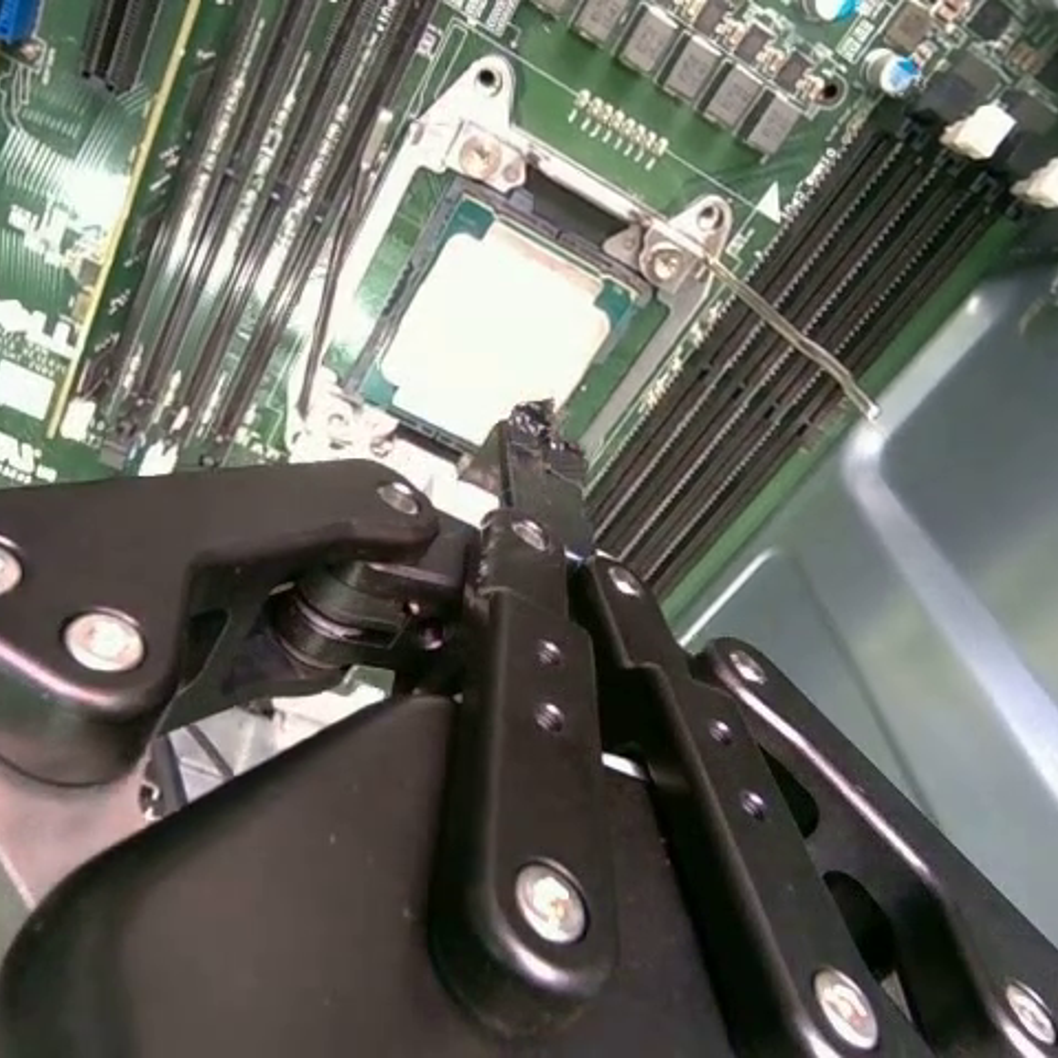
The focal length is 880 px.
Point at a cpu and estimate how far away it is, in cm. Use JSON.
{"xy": [494, 325], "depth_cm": 19.7}
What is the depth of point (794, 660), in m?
0.206
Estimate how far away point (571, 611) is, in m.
0.126
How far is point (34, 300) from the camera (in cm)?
20.2
